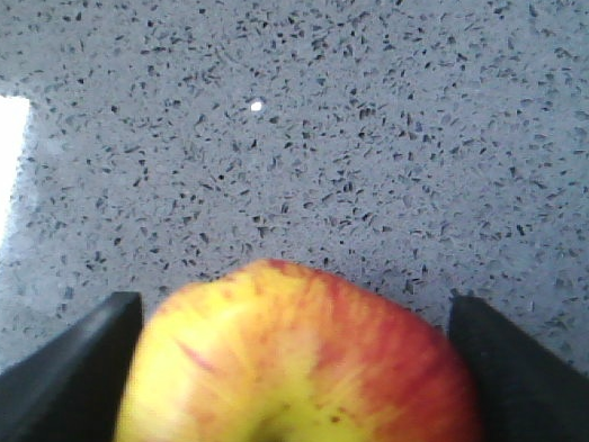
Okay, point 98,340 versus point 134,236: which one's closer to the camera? Point 98,340.
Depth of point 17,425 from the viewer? Approx. 7.1 cm.
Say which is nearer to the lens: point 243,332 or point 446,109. Point 243,332.
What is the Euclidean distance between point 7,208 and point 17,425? Approx. 10.1 cm.
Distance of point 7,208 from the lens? Approx. 15.7 cm.
